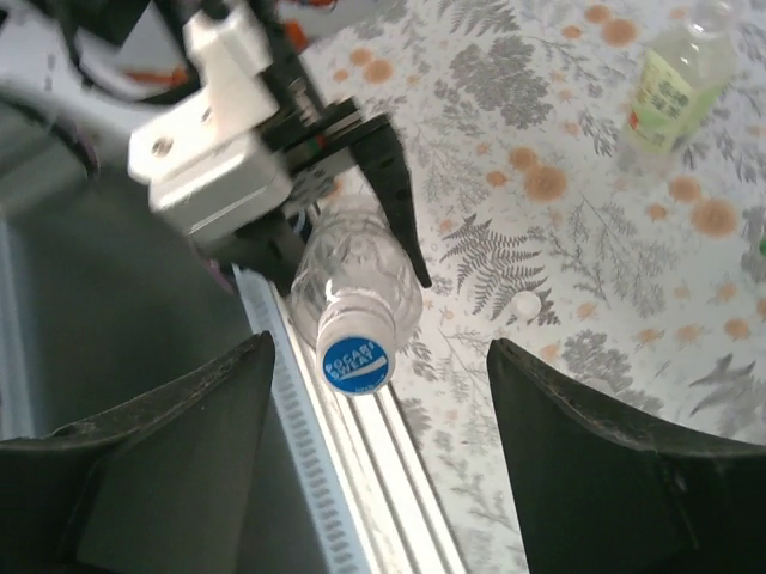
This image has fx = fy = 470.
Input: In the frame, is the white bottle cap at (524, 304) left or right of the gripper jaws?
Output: right
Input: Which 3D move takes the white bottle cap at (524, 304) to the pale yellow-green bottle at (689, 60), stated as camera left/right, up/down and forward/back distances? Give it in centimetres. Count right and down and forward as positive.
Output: +7.9, -19.0, -15.4
